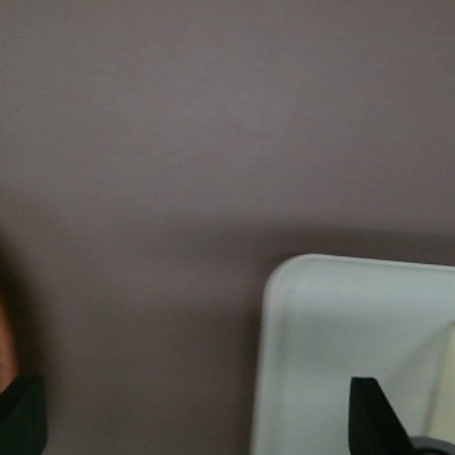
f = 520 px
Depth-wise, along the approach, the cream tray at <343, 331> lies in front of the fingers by 215 mm.
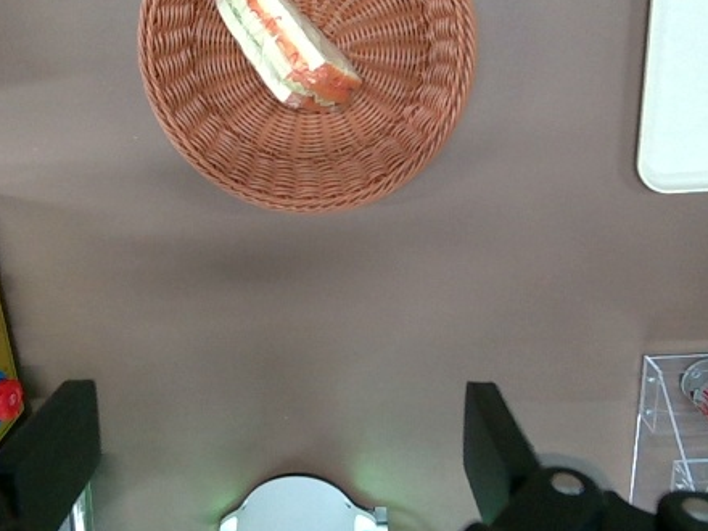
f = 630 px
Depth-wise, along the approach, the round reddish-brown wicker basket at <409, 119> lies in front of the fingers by 437 mm.
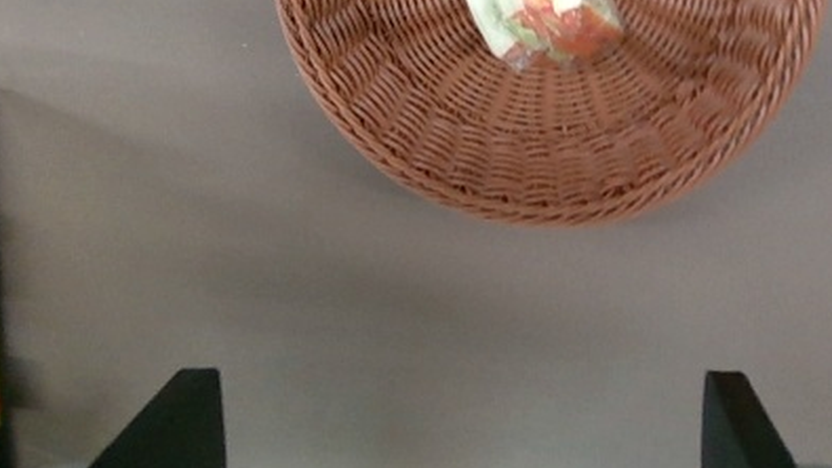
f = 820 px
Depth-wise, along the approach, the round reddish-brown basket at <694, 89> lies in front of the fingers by 323 mm.
